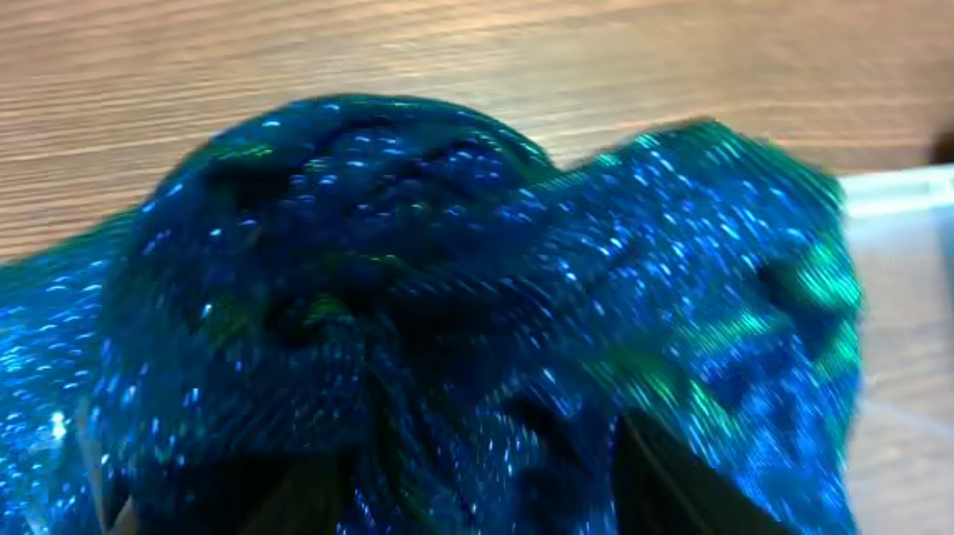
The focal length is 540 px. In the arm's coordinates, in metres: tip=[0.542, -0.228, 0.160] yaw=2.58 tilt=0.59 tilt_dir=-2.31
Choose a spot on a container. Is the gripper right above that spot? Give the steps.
Container: at (929, 212)
Going straight down, the gripper lands at: (435, 349)
Error right in the image ~ 0.264 m
Error up in the image ~ 0.073 m
Image right, in the arm's axes = (cos(yaw), sin(yaw)) = (cos(2.58), sin(2.58)) = (-0.846, 0.533)
Image up, in the arm's axes = (-sin(yaw), cos(yaw)) = (-0.533, -0.846)
Move = error right * image right + error up * image up = 0.264 * (-0.846, 0.533) + 0.073 * (-0.533, -0.846) = (-0.262, 0.079) m
Goal = tip + move = (0.542, -0.228) + (-0.262, 0.079) = (0.280, -0.149) m
Distance to move = sqrt((-0.262)**2 + 0.079**2) = 0.274 m
Lined up (within 0.02 m)? 0.274 >= 0.02, so no
